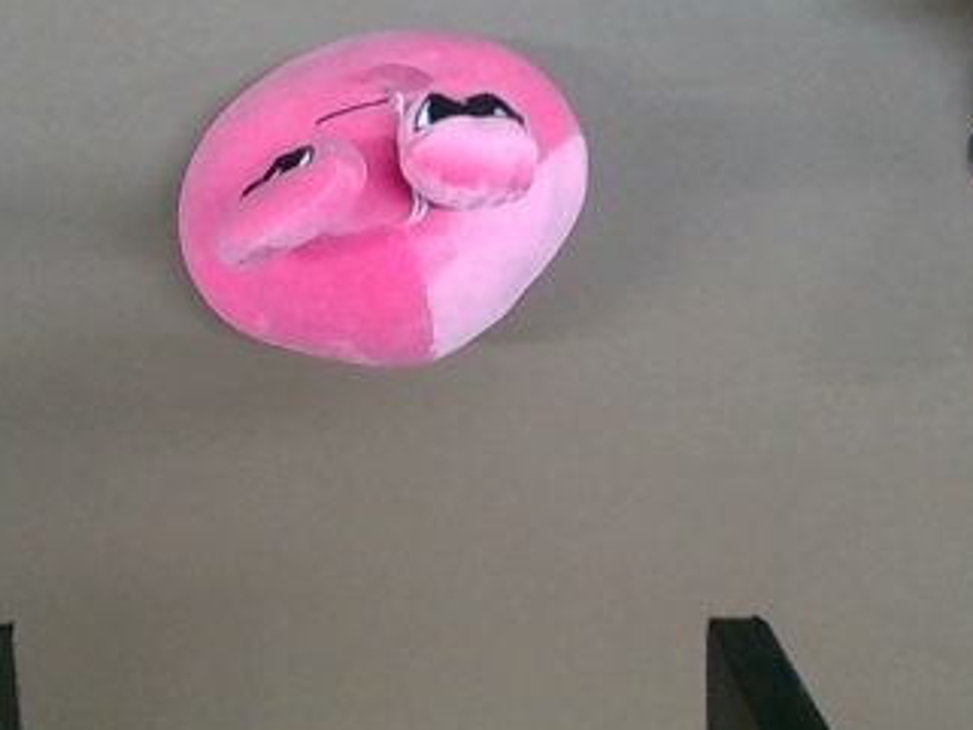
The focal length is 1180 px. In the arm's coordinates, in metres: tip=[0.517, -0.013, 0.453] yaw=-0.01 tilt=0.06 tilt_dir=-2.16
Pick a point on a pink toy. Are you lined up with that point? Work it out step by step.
Pink toy: at (383, 195)
Spot straight below the gripper: (430, 241)
Gap right in the picture ≈ -0.018 m
Gap up in the picture ≈ 0.020 m
Picture right, in the arm's axes = (cos(yaw), sin(yaw)) = (cos(-0.01), sin(-0.01)) = (1.000, -0.010)
Picture up, in the arm's axes = (-sin(yaw), cos(yaw)) = (0.010, 1.000)
Move = gap right × picture right + gap up × picture up = -0.018 × (1.000, -0.010) + 0.020 × (0.010, 1.000) = (-0.018, 0.020) m
Goal = tip + move = (0.517, -0.013) + (-0.018, 0.020) = (0.499, 0.007) m
Distance to move = √((-0.018)² + 0.020²) = 0.027 m
Lined up (within 0.02 m)? 0.027 ≥ 0.02, so no
